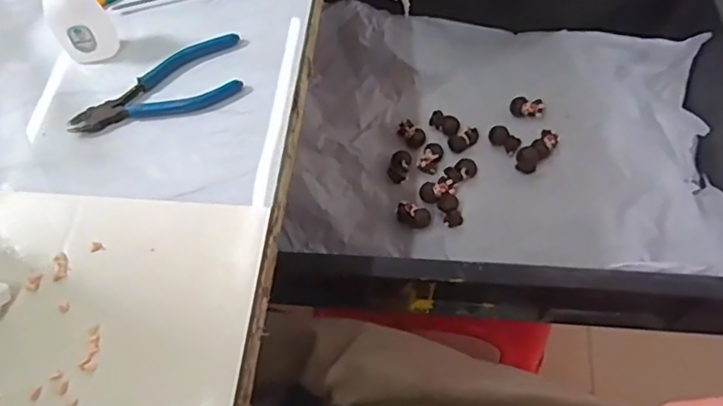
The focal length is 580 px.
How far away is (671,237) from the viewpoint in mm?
662

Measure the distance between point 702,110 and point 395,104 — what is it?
0.349 metres

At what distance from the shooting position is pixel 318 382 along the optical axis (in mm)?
434

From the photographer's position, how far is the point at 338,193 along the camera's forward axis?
72.4 centimetres

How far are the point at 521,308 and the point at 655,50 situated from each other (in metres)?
0.361

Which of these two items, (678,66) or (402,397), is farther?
(678,66)

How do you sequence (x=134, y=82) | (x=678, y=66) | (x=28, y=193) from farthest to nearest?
(x=678, y=66) → (x=134, y=82) → (x=28, y=193)

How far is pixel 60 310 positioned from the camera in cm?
34.2

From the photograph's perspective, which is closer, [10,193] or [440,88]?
[10,193]

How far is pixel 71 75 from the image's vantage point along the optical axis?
1.450ft

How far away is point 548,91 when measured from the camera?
76.2 centimetres

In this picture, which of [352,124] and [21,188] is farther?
[352,124]

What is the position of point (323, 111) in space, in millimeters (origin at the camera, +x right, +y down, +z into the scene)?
(-54, -125, 783)

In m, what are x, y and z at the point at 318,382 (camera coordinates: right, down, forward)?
(-0.033, 0.132, 0.435)

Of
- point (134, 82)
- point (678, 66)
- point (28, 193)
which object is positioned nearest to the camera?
point (28, 193)

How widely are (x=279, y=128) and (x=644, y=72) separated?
1.744 feet

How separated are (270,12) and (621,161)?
475mm

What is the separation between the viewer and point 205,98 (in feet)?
1.376

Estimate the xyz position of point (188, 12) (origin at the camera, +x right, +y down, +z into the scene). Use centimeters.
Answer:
(-14.5, -16.0, 46.7)

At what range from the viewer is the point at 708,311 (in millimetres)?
616

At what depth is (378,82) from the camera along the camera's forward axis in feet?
2.590

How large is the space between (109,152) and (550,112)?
0.559m

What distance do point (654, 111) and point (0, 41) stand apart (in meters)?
0.716
